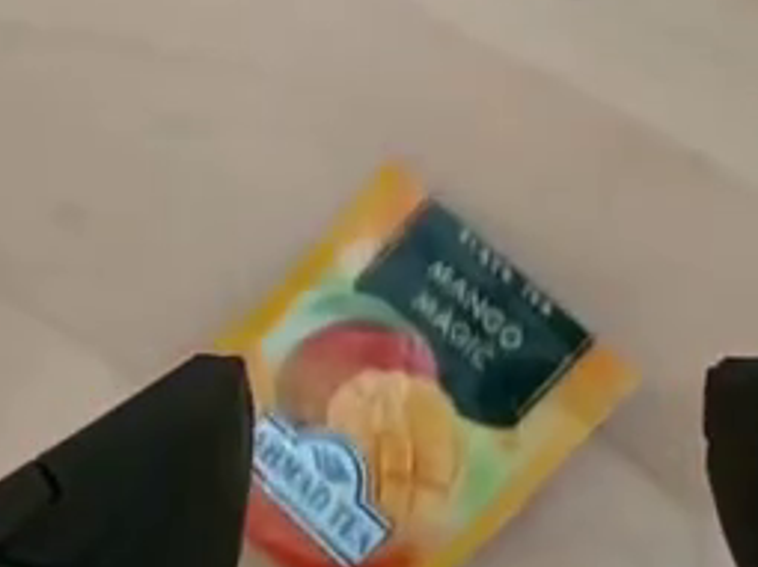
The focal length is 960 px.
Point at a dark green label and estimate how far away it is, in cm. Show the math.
Position in the image: (503, 336)
Endpoints: (386, 250), (546, 392)
Apparent span = sqrt((546 - 386)^2 + (392 - 250)^2) = 214 px
Actual span ≈ 4.1 cm
Depth = focal length * actual span / apparent span = 960 * 4.1 / 214 = 18.4 cm
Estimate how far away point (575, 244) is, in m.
0.194
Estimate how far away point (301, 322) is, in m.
0.190
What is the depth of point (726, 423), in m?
0.098
